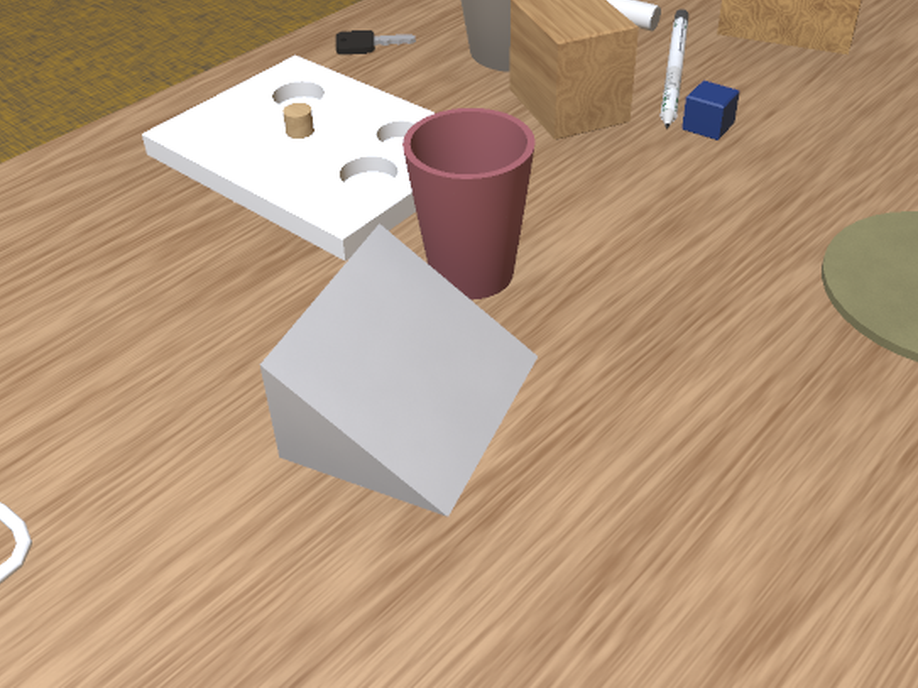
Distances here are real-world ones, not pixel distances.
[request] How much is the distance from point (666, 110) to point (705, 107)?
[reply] 2.2 cm
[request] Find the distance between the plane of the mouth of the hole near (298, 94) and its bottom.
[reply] 0.9 cm
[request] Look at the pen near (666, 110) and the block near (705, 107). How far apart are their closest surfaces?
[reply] 0.5 cm
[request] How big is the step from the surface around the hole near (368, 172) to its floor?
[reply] 0.8 cm
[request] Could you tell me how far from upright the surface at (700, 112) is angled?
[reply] 0 degrees
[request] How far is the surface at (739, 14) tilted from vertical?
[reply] 0 degrees
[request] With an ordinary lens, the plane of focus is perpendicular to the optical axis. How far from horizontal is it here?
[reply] 47 degrees
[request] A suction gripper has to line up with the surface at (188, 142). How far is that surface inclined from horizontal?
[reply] 0 degrees
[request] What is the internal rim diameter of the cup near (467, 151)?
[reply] 4.3 cm
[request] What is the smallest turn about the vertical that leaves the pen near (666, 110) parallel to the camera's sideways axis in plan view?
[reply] 77 degrees
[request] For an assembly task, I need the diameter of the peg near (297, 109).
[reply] 1.3 cm
